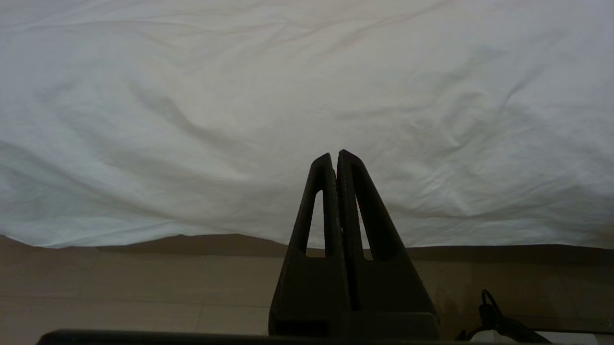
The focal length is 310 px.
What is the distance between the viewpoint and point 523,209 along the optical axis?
35.8 cm

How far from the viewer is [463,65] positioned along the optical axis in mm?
317

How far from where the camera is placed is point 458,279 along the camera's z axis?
2.523 ft

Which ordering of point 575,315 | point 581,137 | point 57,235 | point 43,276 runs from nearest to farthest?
1. point 581,137
2. point 57,235
3. point 575,315
4. point 43,276

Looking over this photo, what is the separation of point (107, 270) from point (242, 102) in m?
0.744

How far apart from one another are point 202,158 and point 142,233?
18.6 cm

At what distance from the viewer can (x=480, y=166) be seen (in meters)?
0.338

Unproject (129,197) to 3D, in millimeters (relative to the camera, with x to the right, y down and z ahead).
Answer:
(-213, 24, 371)

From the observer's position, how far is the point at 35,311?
30.03 inches

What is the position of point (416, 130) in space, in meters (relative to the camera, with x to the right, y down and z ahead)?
(0.111, -0.049, 0.323)

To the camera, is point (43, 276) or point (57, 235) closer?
point (57, 235)

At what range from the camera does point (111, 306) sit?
2.489ft

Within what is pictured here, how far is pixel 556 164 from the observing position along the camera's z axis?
1.050ft

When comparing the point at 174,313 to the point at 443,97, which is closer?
the point at 443,97

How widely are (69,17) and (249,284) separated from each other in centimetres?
62.3

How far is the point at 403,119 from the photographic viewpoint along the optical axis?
0.319 metres

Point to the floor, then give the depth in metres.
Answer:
(120,288), 0.784 metres

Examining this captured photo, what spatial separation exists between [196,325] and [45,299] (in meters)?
0.406
